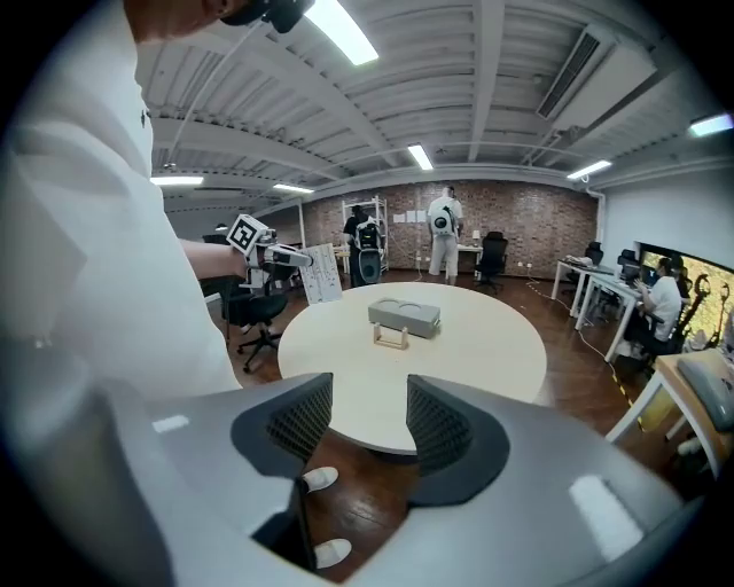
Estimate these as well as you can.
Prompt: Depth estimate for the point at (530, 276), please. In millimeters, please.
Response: It's 3236 mm away.

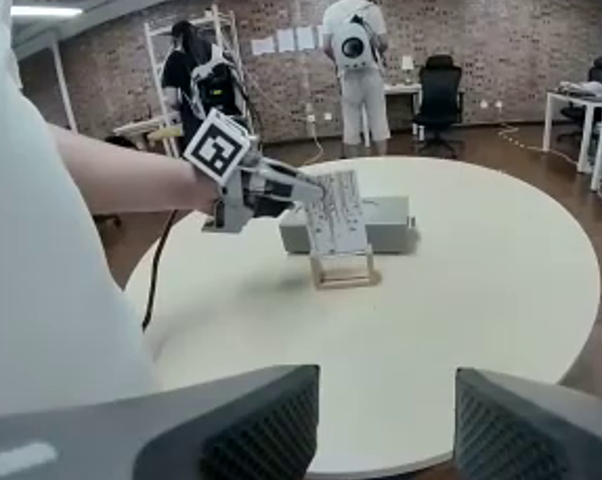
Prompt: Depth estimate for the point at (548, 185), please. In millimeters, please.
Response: It's 2073 mm away.

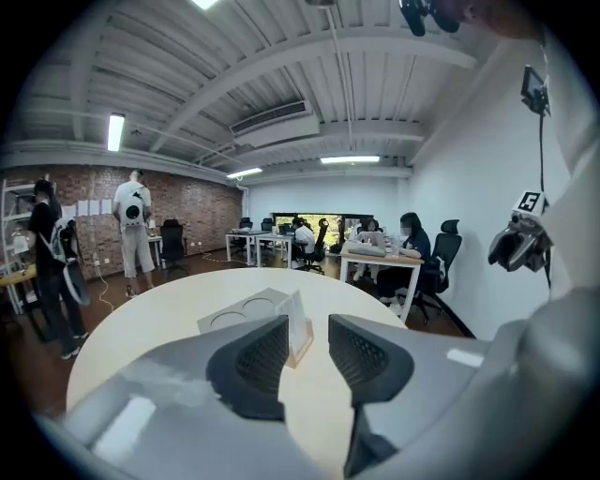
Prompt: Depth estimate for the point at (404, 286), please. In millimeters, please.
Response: It's 1331 mm away.

